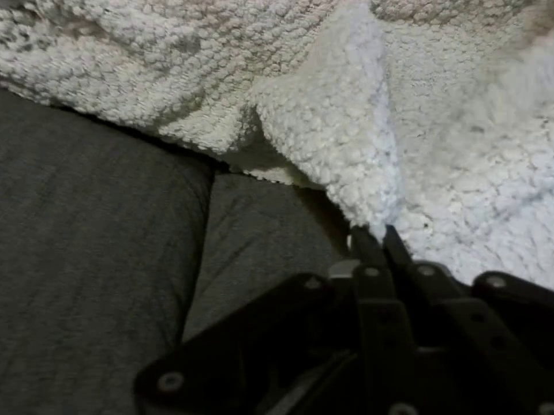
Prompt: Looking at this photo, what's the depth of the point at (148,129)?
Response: It's about 51.4 cm away.

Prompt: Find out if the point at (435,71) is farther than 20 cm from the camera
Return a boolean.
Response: True

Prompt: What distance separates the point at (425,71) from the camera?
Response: The point at (425,71) sits about 46.0 cm away.

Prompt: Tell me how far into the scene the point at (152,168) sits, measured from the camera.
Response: Roughly 49.8 cm from the viewpoint.

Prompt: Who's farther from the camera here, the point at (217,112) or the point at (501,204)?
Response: The point at (217,112) is the more distant one.

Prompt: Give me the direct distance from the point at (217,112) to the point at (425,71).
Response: roughly 24.3 cm

